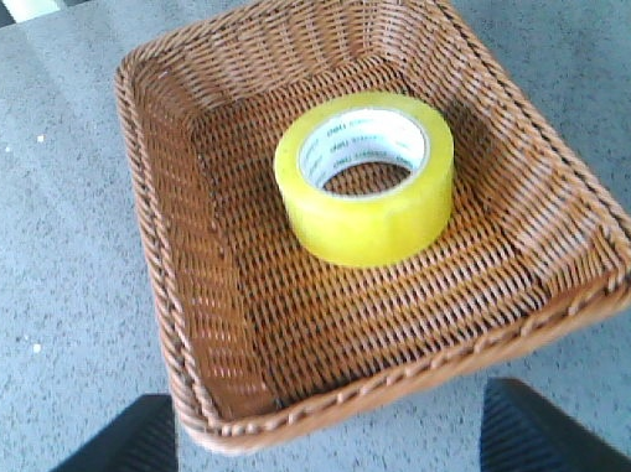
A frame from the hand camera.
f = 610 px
Input: From where this photo was taken, how far away is the brown wicker basket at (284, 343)?
Output: ~353 mm
Input: What lateral correction lines the TCP up with the brown wicker basket?
Output: left 31 mm
